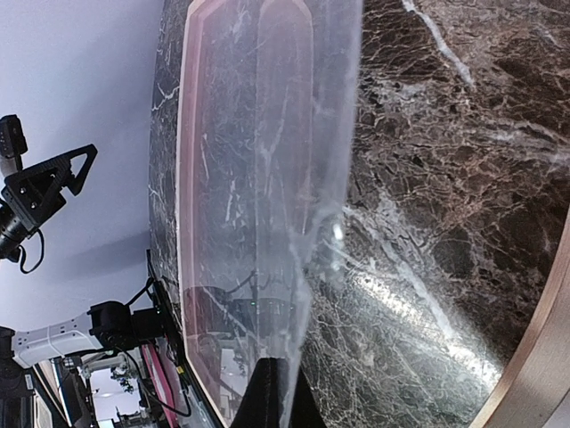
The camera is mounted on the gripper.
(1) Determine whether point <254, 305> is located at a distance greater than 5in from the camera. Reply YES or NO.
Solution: YES
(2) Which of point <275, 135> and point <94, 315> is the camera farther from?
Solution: point <94, 315>
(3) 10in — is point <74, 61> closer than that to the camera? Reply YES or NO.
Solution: NO
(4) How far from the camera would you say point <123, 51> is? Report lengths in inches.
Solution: 19.9
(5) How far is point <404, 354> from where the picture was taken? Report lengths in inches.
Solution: 4.4
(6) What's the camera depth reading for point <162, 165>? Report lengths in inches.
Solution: 18.6
